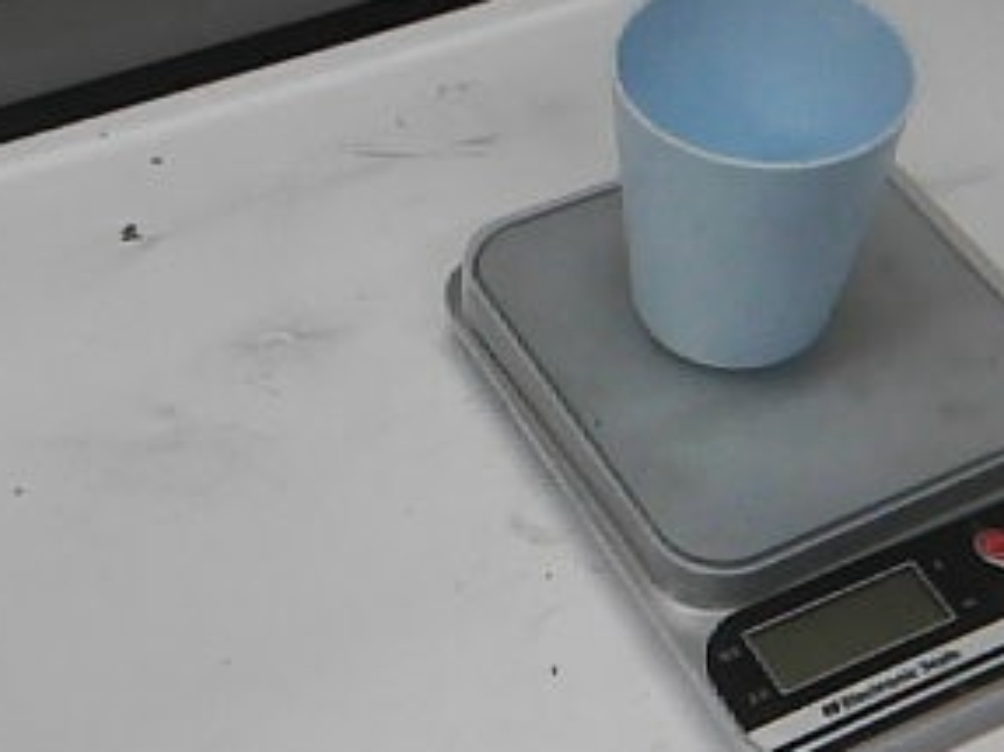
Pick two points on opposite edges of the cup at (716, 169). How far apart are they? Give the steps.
Actual span ≈ 6.4 cm
Edge pixels: (622, 162), (883, 182)
Span in pixels = √((883 − 622)² + (182 − 162)²) = 262 px
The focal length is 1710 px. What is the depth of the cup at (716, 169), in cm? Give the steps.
Depth = focal length × actual span ÷ span in pixels = 1710 × 6.4 ÷ 262 = 41.8 cm
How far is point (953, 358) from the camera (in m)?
0.485
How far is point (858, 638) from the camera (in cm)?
44.4
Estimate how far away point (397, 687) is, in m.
0.456
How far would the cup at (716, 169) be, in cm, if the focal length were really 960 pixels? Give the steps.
Depth = focal length × actual span ÷ span in pixels = 960 × 6.4 ÷ 262 = 23.5 cm
